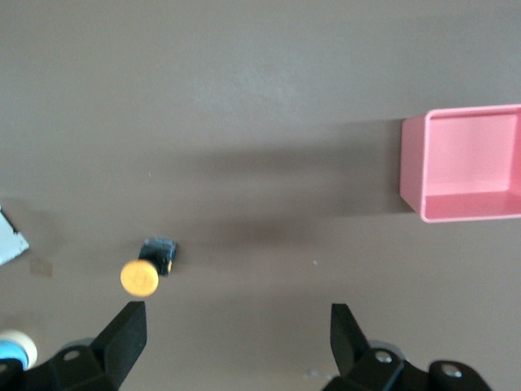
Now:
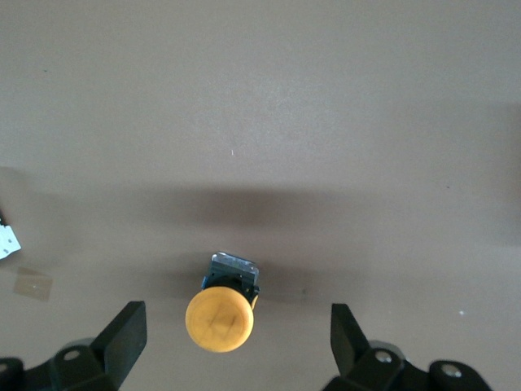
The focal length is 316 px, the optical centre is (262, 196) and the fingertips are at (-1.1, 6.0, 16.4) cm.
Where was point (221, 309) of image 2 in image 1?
[137, 273]
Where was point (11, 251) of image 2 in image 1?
[23, 248]
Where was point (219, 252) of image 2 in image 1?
[151, 236]
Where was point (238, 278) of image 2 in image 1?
[156, 255]
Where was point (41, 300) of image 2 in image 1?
[48, 276]
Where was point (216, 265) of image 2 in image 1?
[144, 246]
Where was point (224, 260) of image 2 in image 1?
[153, 242]
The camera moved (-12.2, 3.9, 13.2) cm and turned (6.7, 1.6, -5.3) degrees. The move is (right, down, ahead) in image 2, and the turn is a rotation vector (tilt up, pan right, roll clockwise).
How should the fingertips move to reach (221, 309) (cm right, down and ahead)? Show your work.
In image 1: (137, 273)
Lens distortion: small
Without the rotation = (137, 273) rotated by (-6.7, -1.6, 5.3) degrees = (113, 302)
Parallax in x = 113 - 221 = -108 px
Pixels from centre = 113 - 262 = -149 px
Depth = (focal length * move right - pixels from centre * move ahead) / parallax = (316 * (-12.2) - (-149) * 13.2) / (-108) = (-3855.2 - (-1966.8)) / (-108) = -1888.4 / (-108) = 17.5 cm
Right of the camera = (x - centre x) * depth / focal length = (221 - 262) * 17.5 / 316 = -2.3 cm
Down from the camera = (y - centre y) * depth / focal length = (309 - 196) * 17.5 / 316 = 6.3 cm
From the fingertips = (right, down, depth) - fingertips = (-2.3, 6.3, 17.5) - (-1.1, 6.0, 16.4) = (-1.2, 0.3, 1.1) cm
Would closing now pinch that exact spot? maybe
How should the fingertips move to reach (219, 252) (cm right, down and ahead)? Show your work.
In image 1: (151, 236)
Lens distortion: small
Without the rotation = (151, 236) rotated by (-6.7, -1.6, 5.3) degrees = (134, 264)
Parallax in x = 134 - 219 = -85 px
Pixels from centre = 134 - 262 = -128 px
Depth = (focal length * move right - pixels from centre * move ahead) / parallax = (316 * (-12.2) - (-128) * 13.2) / (-85) = (-3855.2 - (-1689.6)) / (-85) = -2165.6 / (-85) = 25.5 cm
Right of the camera = (x - centre x) * depth / focal length = (219 - 262) * 25.5 / 316 = -3.5 cm
Down from the camera = (y - centre y) * depth / focal length = (252 - 196) * 25.5 / 316 = 4.5 cm
From the fingertips = (right, down, depth) - fingertips = (-3.5, 4.5, 25.5) - (-1.1, 6.0, 16.4) = (-2.4, -1.5, 9.1) cm
Would closing now pinch that exact spot? no
